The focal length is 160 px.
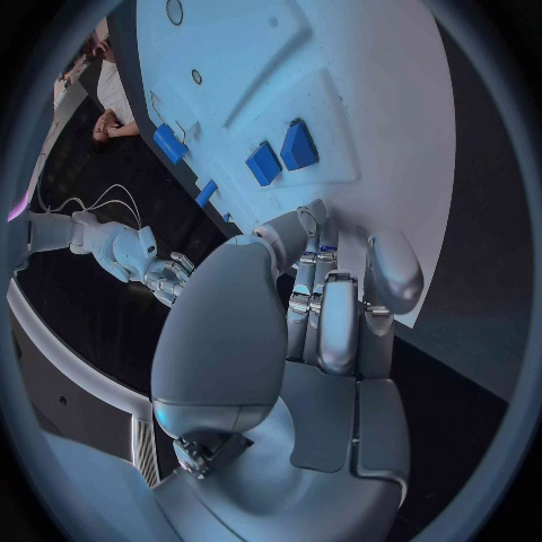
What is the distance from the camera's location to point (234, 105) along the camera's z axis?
3.40 inches

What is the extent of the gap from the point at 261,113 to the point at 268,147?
22 mm

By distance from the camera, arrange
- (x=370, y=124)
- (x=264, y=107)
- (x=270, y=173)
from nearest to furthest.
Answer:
(x=370, y=124) → (x=264, y=107) → (x=270, y=173)

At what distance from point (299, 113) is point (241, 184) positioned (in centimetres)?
14.1

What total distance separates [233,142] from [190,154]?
0.158 metres

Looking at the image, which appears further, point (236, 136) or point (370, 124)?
point (236, 136)

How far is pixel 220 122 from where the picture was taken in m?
0.109

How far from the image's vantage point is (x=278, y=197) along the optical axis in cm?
16.1

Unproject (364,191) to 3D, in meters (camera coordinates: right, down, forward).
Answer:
(0.060, -0.042, 0.085)

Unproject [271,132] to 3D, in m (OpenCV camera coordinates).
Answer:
(-0.001, -0.076, 0.089)

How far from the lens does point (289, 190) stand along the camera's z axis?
0.139 metres

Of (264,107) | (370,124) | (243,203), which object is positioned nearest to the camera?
(370,124)

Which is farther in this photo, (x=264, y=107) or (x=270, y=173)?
(x=270, y=173)

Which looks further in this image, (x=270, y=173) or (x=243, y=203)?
(x=243, y=203)

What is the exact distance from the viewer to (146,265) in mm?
279

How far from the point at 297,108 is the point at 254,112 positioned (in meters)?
0.038

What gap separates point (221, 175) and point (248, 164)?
0.119m

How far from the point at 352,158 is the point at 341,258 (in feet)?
0.345

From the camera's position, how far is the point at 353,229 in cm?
11.8

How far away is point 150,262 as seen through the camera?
0.288 meters

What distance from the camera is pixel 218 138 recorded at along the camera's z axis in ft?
0.464

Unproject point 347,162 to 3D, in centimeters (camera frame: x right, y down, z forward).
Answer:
(4.3, -5.0, 7.4)

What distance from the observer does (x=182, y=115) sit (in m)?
0.123
